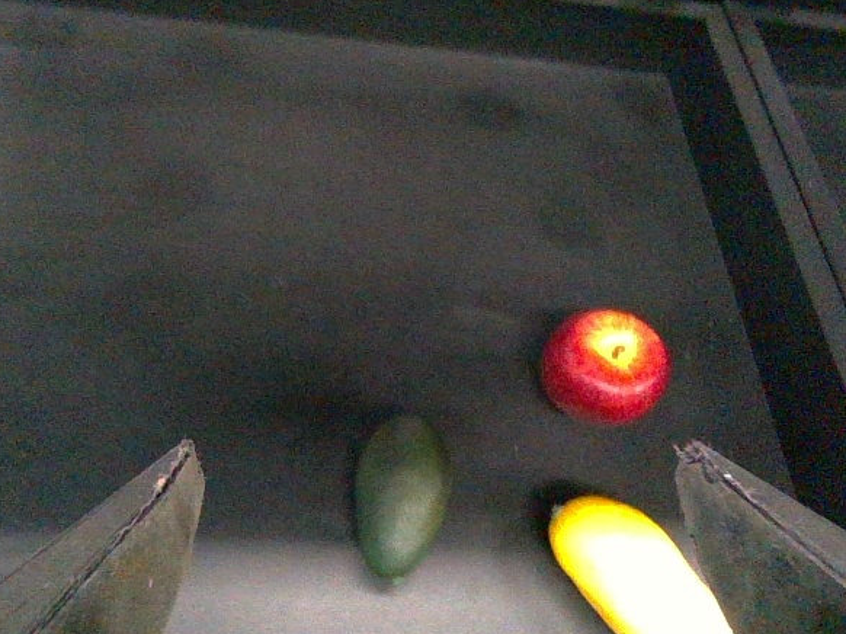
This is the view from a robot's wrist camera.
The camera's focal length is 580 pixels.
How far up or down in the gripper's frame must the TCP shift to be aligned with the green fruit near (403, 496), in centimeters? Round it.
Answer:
Down 17 centimeters.
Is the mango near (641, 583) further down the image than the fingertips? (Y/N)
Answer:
Y.
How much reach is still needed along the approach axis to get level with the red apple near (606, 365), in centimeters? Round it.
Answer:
23 centimeters.
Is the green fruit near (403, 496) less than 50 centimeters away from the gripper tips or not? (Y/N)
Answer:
Y.
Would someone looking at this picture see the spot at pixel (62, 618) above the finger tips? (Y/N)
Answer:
N.
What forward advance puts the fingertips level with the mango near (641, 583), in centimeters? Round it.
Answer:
13 centimeters.
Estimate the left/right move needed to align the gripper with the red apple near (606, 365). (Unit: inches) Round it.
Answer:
Right 5 inches.
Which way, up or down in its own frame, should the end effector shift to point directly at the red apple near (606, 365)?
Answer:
Down.
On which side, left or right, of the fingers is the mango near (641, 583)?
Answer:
Right.
